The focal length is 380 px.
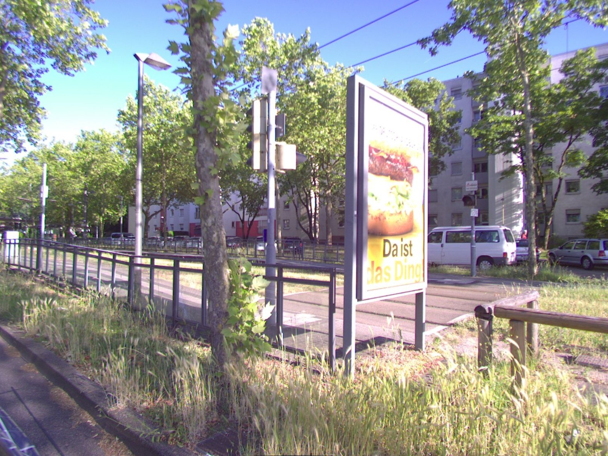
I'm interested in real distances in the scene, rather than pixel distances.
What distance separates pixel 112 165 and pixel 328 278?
34.4m

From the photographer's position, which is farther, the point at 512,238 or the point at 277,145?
the point at 512,238

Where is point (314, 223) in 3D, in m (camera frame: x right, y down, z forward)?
(1.31, -0.61, 48.92)

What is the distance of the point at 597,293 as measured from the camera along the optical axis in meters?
8.91

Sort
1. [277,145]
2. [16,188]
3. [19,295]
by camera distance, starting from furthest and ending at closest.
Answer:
[16,188] → [19,295] → [277,145]

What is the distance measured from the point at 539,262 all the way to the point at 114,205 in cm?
5331

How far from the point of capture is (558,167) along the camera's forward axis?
31286 mm

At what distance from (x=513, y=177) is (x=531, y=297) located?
1223 inches

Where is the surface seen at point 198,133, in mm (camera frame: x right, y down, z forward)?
(-932, -812, 3329)

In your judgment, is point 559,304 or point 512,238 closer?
point 559,304

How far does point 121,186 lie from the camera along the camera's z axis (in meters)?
40.6

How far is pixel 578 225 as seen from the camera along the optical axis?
3597 centimetres

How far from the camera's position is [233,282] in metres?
11.2

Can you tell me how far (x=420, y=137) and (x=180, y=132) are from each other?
2.48 metres

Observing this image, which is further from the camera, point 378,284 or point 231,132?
point 378,284

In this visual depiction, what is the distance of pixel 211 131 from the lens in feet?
11.0

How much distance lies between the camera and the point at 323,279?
12355 mm

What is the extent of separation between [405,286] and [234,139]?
8.95 meters

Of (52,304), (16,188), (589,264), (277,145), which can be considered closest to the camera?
(277,145)

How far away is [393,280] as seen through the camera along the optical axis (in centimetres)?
1252

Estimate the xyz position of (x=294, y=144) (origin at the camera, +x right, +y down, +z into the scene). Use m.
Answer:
(-0.15, -1.24, 5.82)

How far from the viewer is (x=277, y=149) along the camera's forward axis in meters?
5.89

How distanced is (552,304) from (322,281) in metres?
6.12
